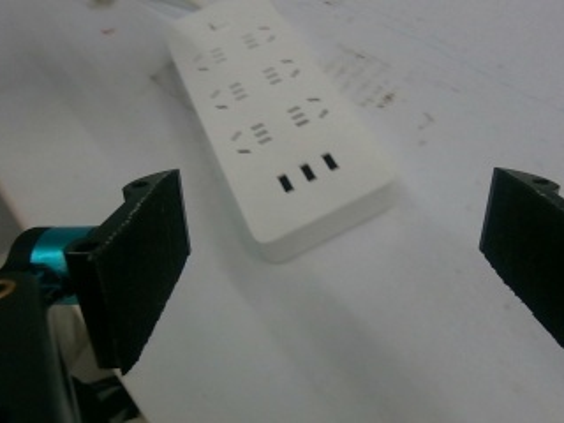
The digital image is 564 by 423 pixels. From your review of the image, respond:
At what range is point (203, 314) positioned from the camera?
0.22 m

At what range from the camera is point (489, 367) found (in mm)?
178

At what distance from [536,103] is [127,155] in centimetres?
28.7

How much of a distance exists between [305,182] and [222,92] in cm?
9.5

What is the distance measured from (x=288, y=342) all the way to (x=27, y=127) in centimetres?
28.2

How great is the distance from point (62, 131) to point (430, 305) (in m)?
0.30

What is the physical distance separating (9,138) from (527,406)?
1.302 ft

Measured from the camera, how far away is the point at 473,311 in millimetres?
191

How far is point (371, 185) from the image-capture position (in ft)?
0.67

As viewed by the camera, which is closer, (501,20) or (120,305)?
(120,305)

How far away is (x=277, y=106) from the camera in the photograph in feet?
0.80

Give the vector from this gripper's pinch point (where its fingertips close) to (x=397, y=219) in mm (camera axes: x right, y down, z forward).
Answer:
(53, -2, 111)

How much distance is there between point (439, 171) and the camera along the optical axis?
9.13 inches

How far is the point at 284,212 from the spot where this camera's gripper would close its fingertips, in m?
0.10

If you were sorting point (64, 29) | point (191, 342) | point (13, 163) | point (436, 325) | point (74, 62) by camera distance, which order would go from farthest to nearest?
point (64, 29) > point (74, 62) > point (13, 163) > point (191, 342) > point (436, 325)

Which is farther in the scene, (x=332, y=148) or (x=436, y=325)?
(x=332, y=148)

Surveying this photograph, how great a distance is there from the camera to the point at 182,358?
0.689 feet

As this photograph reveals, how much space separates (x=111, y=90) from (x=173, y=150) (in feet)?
0.32

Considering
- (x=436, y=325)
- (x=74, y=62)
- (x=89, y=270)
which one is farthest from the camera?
(x=74, y=62)

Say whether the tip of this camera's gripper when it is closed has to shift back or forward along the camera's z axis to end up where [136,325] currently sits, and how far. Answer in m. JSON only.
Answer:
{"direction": "back", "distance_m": 0.029}

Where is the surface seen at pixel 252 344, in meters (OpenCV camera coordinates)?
(-0.015, 0.071, 0.206)

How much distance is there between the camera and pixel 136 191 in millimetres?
94

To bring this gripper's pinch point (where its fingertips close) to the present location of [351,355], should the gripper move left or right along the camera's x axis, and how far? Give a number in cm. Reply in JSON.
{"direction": "right", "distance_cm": 2.0}

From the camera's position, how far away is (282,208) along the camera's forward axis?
207mm

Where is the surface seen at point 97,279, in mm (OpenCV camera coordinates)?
(-33, 12, 71)

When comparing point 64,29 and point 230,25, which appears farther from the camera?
point 64,29

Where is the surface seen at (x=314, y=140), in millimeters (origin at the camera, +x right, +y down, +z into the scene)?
(20, -42, 225)
